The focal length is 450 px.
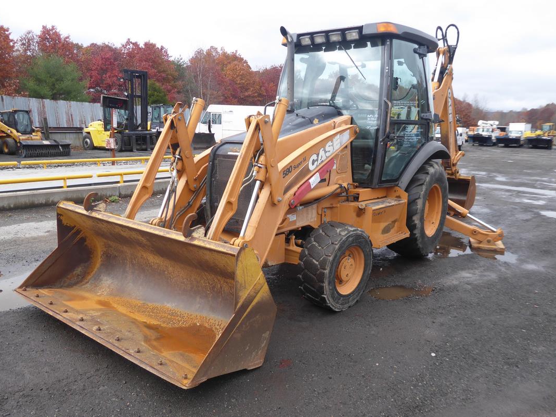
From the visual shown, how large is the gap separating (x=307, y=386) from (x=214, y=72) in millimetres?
38940

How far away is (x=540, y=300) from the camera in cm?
502

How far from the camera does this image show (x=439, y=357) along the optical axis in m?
3.74

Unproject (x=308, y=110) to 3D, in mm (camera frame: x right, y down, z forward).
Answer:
(347, -1110, 5119)

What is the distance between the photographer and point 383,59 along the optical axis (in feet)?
16.4

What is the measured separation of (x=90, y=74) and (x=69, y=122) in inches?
345

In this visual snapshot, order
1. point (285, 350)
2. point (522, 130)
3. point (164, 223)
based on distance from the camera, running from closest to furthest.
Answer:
point (285, 350), point (164, 223), point (522, 130)

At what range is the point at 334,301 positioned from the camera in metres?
4.31

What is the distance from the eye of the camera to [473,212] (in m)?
10.1

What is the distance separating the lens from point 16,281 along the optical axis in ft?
17.1

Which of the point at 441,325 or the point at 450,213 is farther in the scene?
the point at 450,213

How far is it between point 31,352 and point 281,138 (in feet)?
9.19

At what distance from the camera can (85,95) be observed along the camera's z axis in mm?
34406

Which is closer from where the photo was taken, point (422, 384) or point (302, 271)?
point (422, 384)

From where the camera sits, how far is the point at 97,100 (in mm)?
38526

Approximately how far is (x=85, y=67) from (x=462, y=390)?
4373 centimetres

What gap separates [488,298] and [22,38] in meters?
45.9

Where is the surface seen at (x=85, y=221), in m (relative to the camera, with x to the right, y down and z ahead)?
(-1.92, 0.13, 4.48)

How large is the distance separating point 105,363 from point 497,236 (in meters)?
5.76

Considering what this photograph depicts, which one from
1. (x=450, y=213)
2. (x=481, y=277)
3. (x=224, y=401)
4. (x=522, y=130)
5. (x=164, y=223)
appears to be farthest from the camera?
(x=522, y=130)

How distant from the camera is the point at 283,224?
4321 mm

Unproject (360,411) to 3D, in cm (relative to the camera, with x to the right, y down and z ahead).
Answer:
(55, 136, 303)

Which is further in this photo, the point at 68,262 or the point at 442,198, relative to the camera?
the point at 442,198
